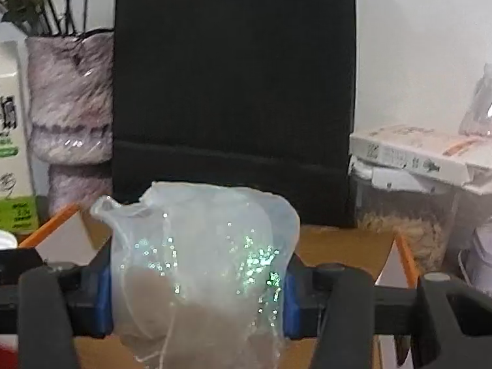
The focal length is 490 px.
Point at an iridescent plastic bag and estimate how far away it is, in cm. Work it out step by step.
Pixel: (201, 256)
Endpoints: (112, 280), (282, 280)
Size in pixels = 282 - 112 = 170 px
Real size: about 4.0 cm
Depth = focal length * real size / size in pixels = 490 * 4.0 / 170 = 11.5 cm
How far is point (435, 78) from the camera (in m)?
0.493
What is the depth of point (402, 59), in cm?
50.3
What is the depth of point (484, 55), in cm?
46.5
